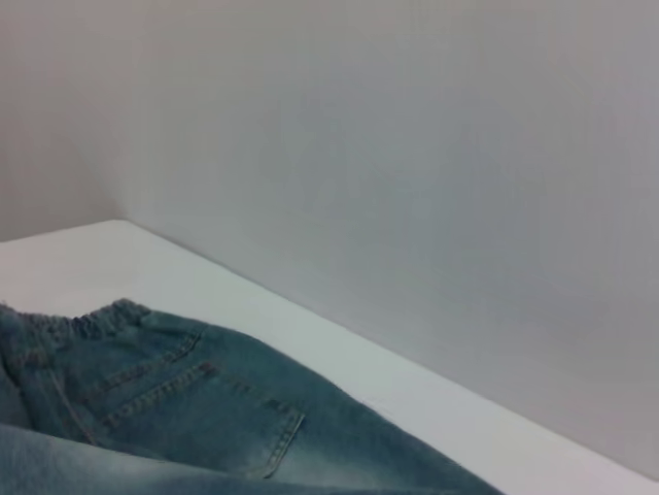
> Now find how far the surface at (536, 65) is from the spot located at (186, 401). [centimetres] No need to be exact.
34 centimeters
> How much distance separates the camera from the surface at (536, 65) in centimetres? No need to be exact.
40 centimeters
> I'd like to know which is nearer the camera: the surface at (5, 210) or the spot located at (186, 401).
The spot located at (186, 401)
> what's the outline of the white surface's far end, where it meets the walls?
a slightly rounded corner
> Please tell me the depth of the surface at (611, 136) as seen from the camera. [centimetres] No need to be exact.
38 centimeters
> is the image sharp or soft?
It's a bit soft, with fine detail smeared.
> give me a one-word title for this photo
Denim
